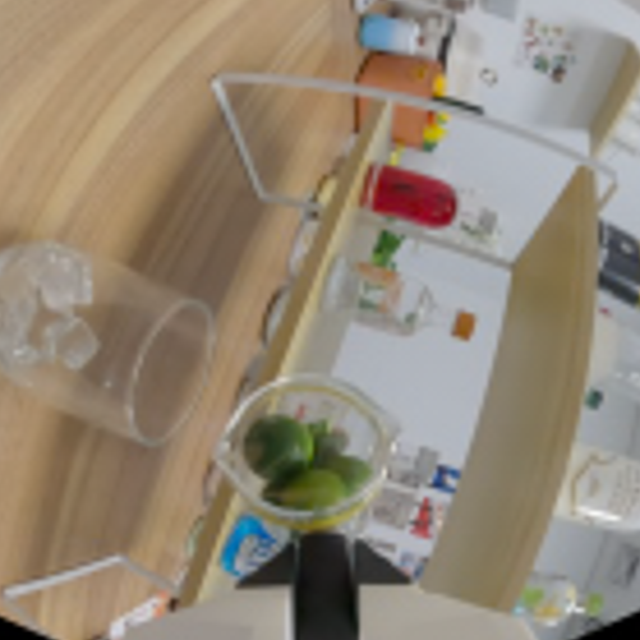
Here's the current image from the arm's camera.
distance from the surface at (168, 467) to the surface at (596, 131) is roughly 123.4 cm
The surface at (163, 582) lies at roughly 35.3 cm from the camera.
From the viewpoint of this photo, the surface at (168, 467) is 45.1 cm away.
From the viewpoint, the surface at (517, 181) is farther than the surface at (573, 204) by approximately 98.5 cm.
